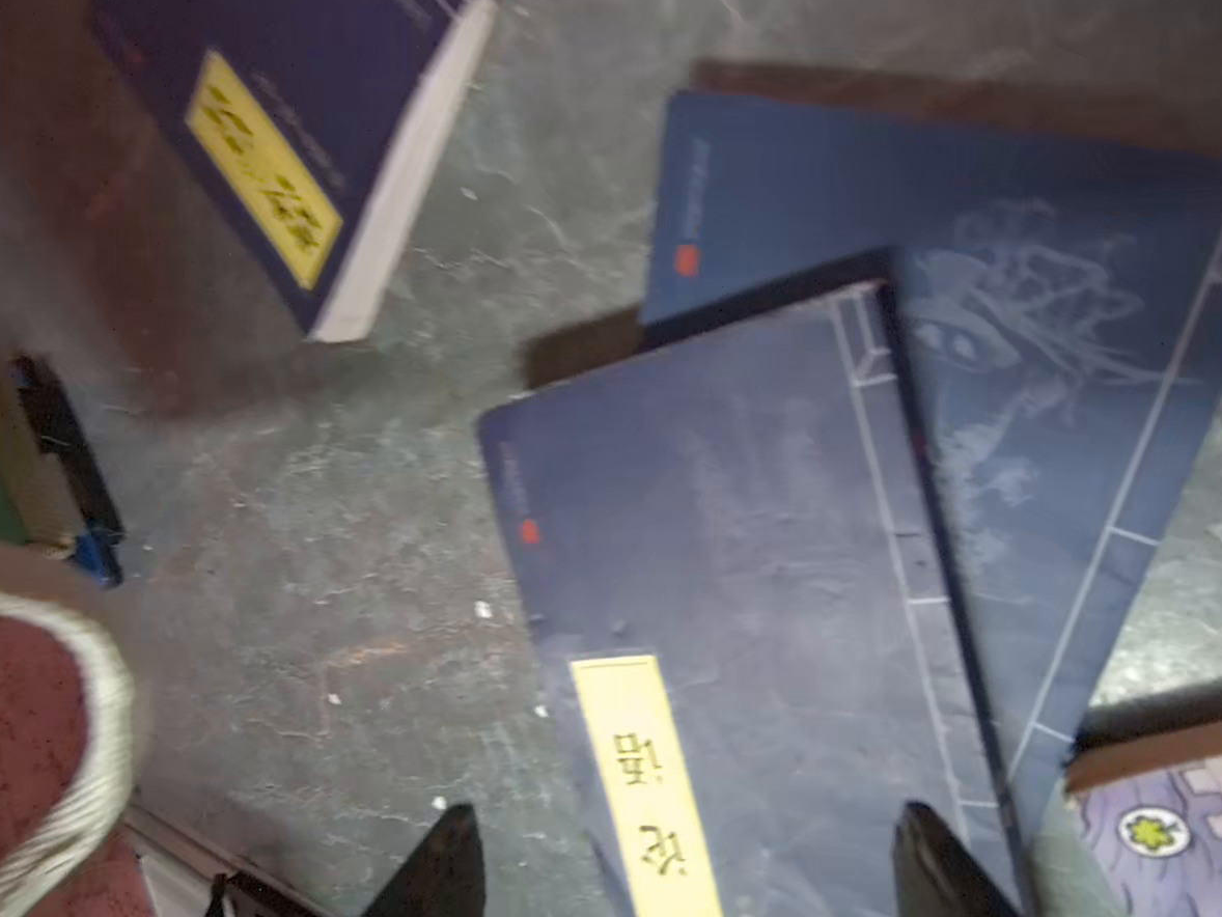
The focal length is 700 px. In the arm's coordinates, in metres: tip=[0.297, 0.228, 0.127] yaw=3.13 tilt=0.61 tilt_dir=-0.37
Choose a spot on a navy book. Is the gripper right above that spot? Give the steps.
Navy book: pixel (290, 17)
Going straight down, the gripper lands at: (896, 587)
Offset right in the picture ≈ -0.224 m
Offset up in the picture ≈ 0.149 m
Picture right, in the arm's axes = (cos(yaw), sin(yaw)) = (cos(3.13), sin(3.13)) = (-1.000, 0.012)
Picture up, in the arm's axes = (-sin(yaw), cos(yaw)) = (-0.012, -1.000)
Move = offset right * picture right + offset up * picture up = -0.224 * (-1.000, 0.012) + 0.149 * (-0.012, -1.000) = (0.222, -0.152) m
Target = tip + move = (0.297, 0.228) + (0.222, -0.152) = (0.519, 0.076) m
Length of the move = sqrt(0.222^2 + (-0.152)^2) = 0.269 m
Lined up (within 0.02 m)? 0.269 >= 0.02, so no
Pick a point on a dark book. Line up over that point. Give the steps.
Dark book: pixel (1079, 264)
Going straight down, the gripper lands at: (896, 587)
Offset right in the picture ≈ 0.029 m
Offset up in the picture ≈ 0.072 m
Picture right, in the arm's axes = (cos(yaw), sin(yaw)) = (cos(3.13), sin(3.13)) = (-1.000, 0.012)
Picture up, in the arm's axes = (-sin(yaw), cos(yaw)) = (-0.012, -1.000)
Move = offset right * picture right + offset up * picture up = 0.029 * (-1.000, 0.012) + 0.072 * (-0.012, -1.000) = (-0.030, -0.072) m
Target = tip + move = (0.297, 0.228) + (-0.030, -0.072) = (0.267, 0.156) m
Length of the move = sqrt((-0.030)^2 + (-0.072)^2) = 0.078 m
Lined up before the move (within 0.02 m)? 0.078 >= 0.02, so no
